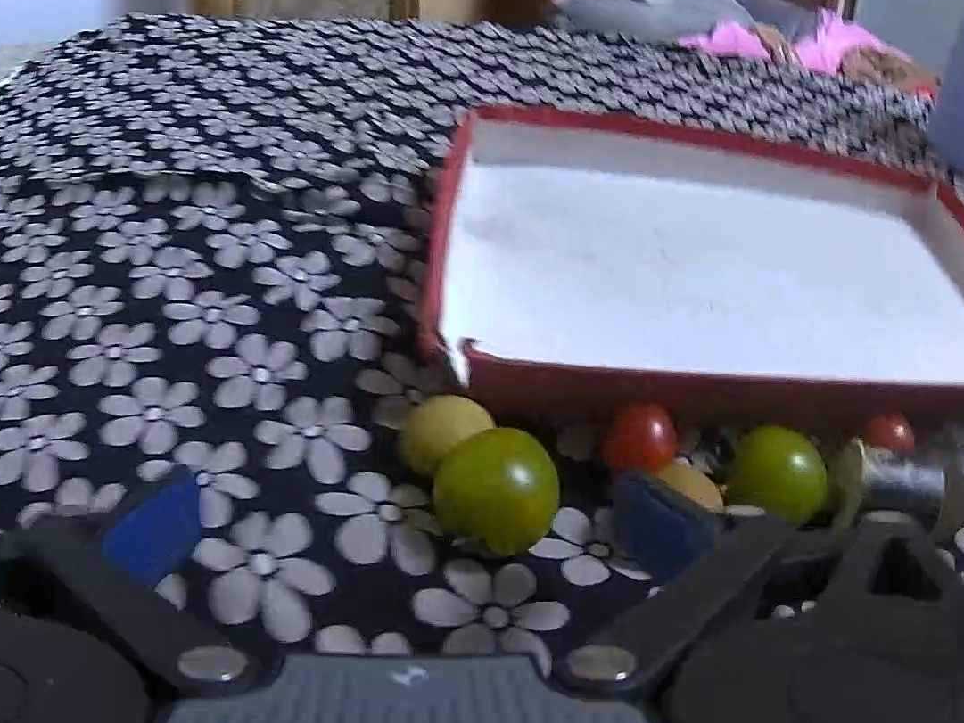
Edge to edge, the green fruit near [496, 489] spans 3 centimeters.
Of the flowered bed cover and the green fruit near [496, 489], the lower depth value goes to the green fruit.
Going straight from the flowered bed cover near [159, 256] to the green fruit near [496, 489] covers 20 centimeters.
